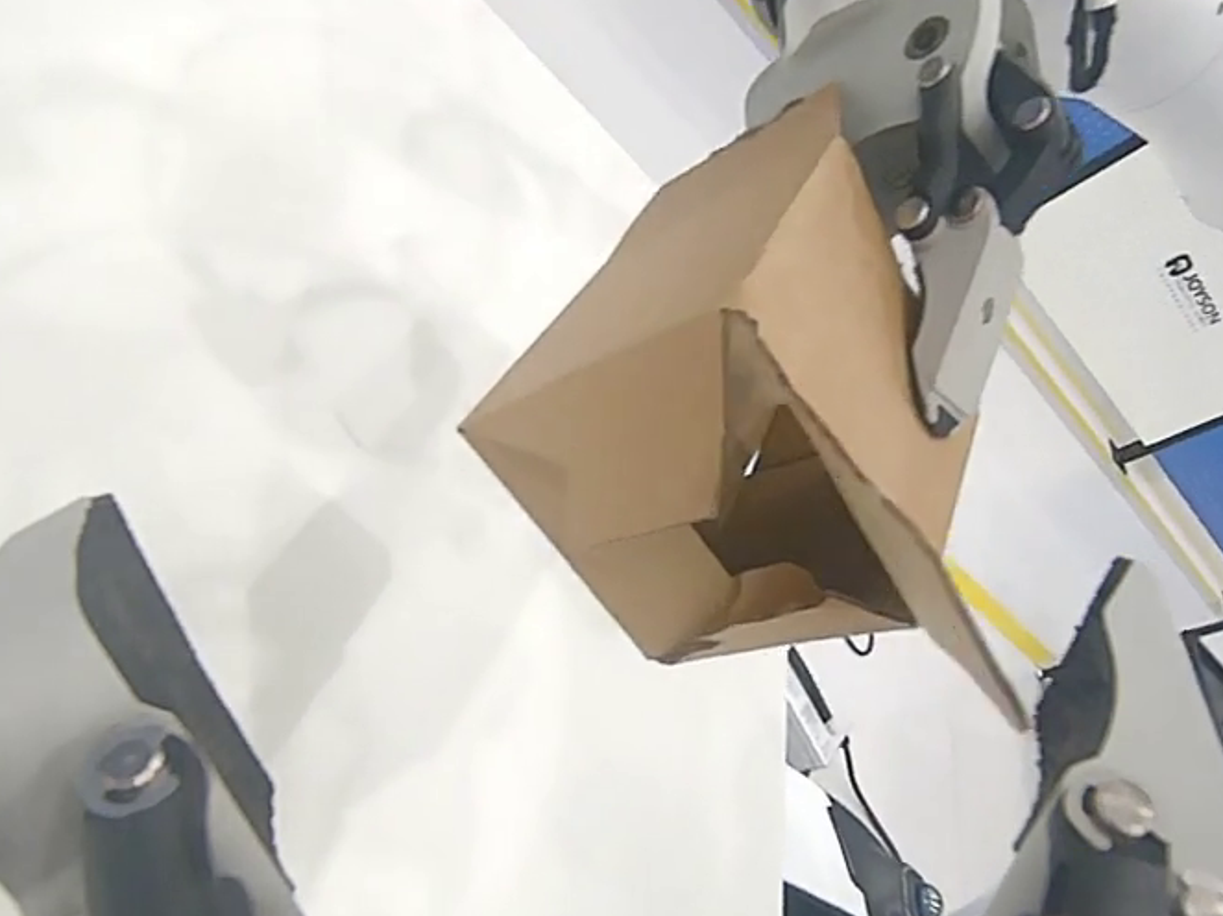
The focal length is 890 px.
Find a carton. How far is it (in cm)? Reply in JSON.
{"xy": [690, 366], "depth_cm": 15.7}
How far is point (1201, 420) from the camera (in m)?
3.811
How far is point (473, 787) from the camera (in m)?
0.339
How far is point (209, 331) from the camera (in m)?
0.324
